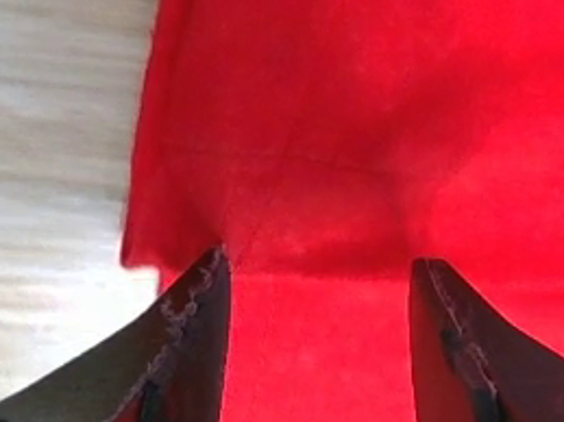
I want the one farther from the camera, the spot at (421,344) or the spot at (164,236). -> the spot at (164,236)
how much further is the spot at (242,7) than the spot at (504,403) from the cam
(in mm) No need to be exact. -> 47 mm
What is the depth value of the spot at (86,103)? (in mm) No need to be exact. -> 136 mm
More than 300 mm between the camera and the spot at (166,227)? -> no
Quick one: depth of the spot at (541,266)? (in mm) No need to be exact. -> 165 mm
